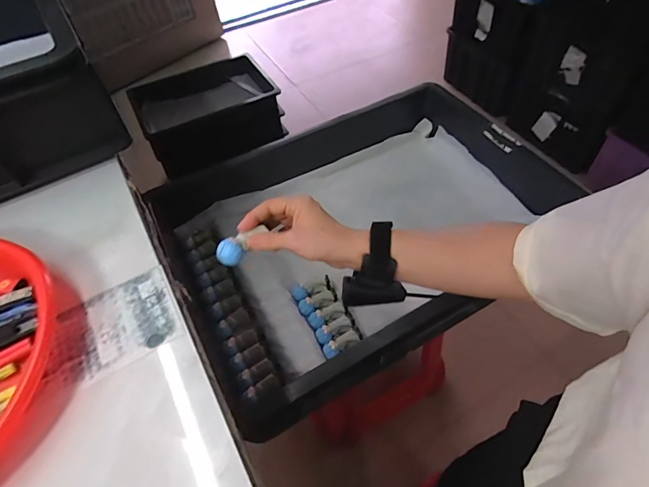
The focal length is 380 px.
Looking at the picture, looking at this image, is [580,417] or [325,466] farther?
[325,466]

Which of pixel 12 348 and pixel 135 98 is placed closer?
pixel 12 348

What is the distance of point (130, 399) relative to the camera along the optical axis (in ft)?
0.996

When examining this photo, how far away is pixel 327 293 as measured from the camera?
60.4cm

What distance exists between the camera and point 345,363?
0.452 m

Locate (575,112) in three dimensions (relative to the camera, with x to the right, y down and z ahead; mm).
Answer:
(839, -437, 1229)

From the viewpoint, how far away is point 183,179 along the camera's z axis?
2.240 feet

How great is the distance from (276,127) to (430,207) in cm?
80.5

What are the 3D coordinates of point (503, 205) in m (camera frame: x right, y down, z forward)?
(0.336, -0.072, 0.699)

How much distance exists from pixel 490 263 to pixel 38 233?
1.520ft

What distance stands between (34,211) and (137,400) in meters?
0.263

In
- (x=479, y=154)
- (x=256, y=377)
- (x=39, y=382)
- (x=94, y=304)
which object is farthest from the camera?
(x=479, y=154)

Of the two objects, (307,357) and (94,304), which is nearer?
(94,304)

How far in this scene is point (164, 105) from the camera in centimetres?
142.3

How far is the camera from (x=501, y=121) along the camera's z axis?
1.540 meters

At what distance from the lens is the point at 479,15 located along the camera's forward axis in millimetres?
1400

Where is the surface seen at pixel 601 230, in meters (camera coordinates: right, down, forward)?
(0.187, -0.009, 0.248)

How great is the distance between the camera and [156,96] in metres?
1.402

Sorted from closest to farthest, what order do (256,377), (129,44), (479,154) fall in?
(256,377)
(479,154)
(129,44)

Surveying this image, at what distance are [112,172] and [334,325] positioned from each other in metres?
0.351

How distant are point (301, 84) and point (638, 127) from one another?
4.495 feet

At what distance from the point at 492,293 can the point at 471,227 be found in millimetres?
70

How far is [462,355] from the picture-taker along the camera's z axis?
91.0 cm
